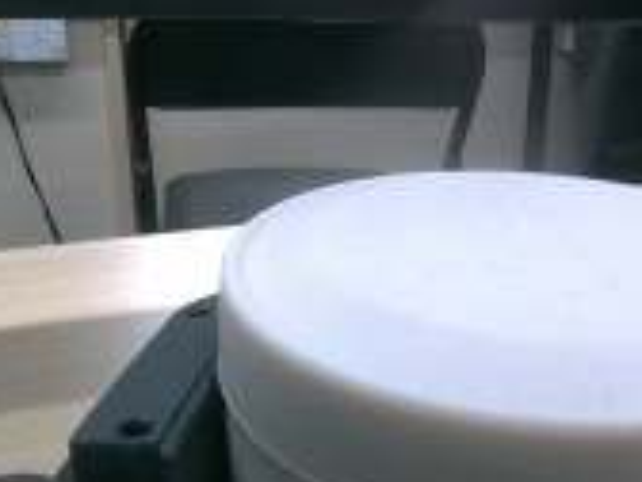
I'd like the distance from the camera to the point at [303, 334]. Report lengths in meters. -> I'd say 0.067 meters.
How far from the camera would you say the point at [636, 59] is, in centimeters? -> It's roughly 134.5 centimeters from the lens.
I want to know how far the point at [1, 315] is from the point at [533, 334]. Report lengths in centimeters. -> That's roughly 44.6 centimeters.
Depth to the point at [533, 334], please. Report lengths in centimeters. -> About 6.6 centimeters.
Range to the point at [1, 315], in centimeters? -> Estimated at 46.9 centimeters.
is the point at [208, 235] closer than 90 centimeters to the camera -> yes
